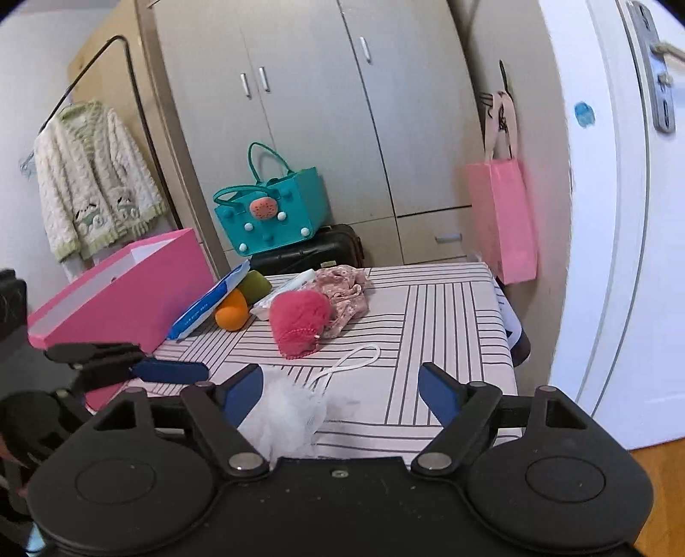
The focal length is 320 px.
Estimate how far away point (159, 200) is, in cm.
118.6
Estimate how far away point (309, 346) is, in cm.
29.9
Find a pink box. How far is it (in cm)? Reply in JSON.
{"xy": [132, 296], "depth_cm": 34.2}
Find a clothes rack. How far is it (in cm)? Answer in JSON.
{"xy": [148, 138], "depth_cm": 82.4}
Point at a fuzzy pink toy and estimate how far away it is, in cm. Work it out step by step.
Pixel: (298, 316)
Edges: (298, 291), (303, 356)
Size in pixels = sqrt((303 - 298)**2 + (356 - 291)**2) = 65 px
Physical size ~ 6.2 cm
Depth = focal length * physical size / size in pixels = 320 * 6.2 / 65 = 30.5 cm
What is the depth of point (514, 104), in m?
0.522
